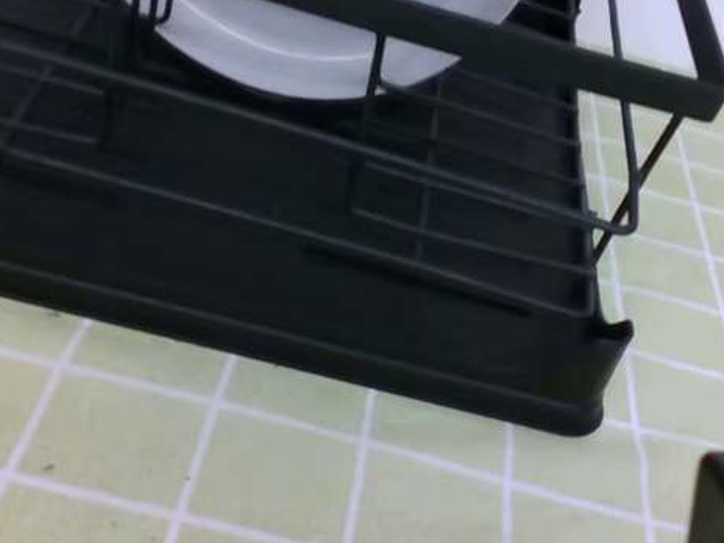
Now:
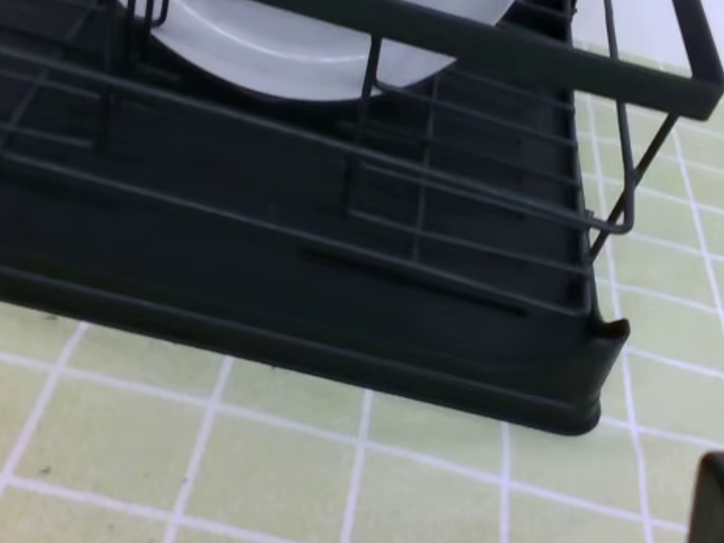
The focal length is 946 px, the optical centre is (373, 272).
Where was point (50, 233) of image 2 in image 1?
[54, 229]
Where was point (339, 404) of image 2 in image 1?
[342, 403]
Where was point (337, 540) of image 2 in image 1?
[340, 540]
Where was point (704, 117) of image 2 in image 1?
[709, 119]
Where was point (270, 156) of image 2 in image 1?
[274, 154]
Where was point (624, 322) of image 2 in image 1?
[628, 323]
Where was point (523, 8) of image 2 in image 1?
[527, 8]
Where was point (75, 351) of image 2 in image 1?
[79, 348]
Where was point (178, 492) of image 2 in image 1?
[181, 490]
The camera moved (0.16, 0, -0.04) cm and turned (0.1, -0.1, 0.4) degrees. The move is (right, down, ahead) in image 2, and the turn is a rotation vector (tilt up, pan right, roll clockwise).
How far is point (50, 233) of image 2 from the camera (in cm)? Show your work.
Match in image 1: (54, 229)
Lens distortion: small
With the camera's turn undone = (54, 229) rotated by (-0.1, 0.1, -0.4) degrees = (56, 233)
Parallax in x = 56 - 50 = 6 px, too small to triangulate
Depth ≈ 32.5 cm
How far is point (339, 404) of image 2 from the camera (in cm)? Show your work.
Match in image 1: (342, 403)
Lens distortion: small
With the camera's turn undone = (342, 403) rotated by (-0.1, 0.1, -0.4) degrees = (345, 405)
Parallax in x = 345 - 339 = 6 px, too small to triangulate
Depth ≈ 31.4 cm
